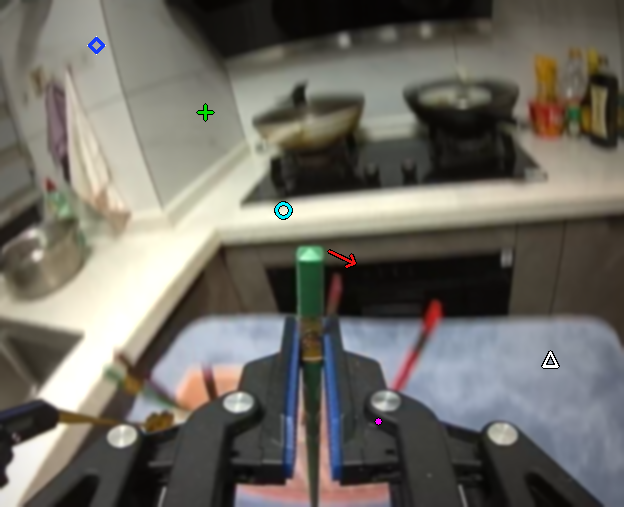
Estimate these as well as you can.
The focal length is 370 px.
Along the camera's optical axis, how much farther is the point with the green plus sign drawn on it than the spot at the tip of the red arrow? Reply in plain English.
The gap is 9.3 inches.

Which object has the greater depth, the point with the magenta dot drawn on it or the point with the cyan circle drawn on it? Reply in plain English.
The point with the cyan circle drawn on it is more distant.

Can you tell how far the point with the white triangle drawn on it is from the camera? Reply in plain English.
The point with the white triangle drawn on it sits about 16.0 inches away.

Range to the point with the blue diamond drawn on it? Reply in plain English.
I'd say 26.5 inches.

